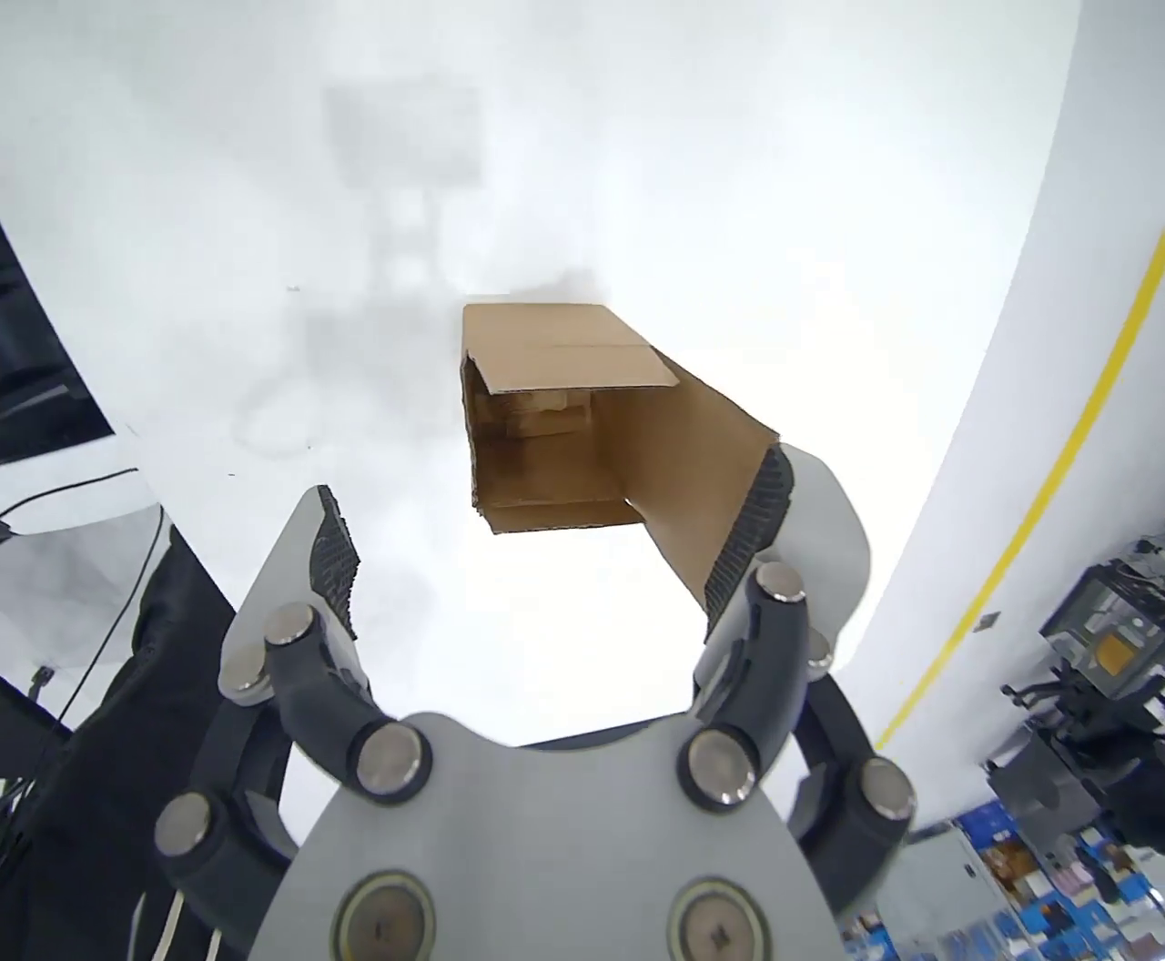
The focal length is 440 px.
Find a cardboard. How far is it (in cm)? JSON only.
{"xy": [584, 425], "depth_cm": 27.5}
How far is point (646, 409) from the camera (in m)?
0.19
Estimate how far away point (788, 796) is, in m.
2.60
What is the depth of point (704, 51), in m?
0.20
